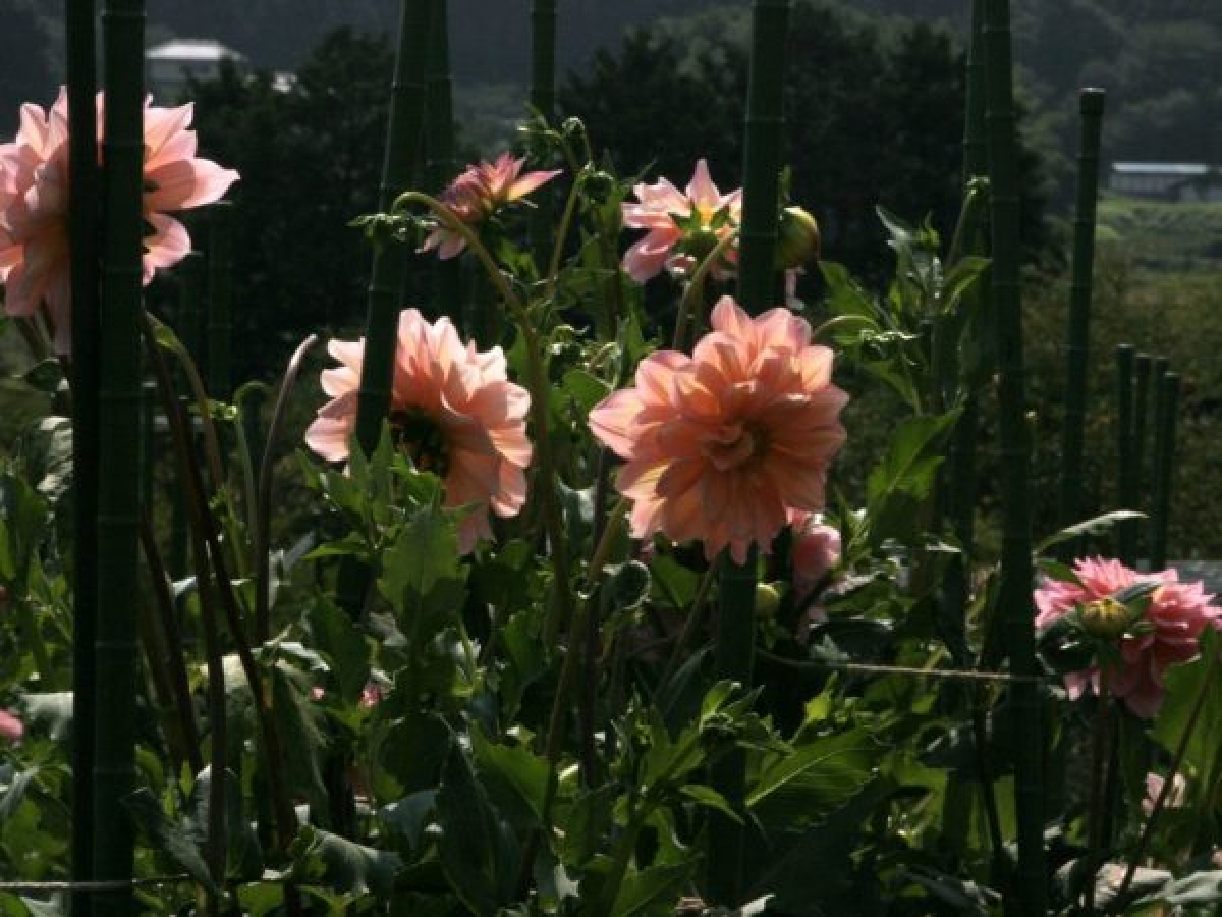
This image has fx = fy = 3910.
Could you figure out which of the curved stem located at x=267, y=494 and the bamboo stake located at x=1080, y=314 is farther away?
The bamboo stake

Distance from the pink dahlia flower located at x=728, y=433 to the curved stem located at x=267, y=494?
0.30 m

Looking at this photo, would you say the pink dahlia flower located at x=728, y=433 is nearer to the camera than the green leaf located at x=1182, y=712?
Yes

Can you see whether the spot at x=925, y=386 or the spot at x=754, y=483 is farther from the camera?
The spot at x=925, y=386

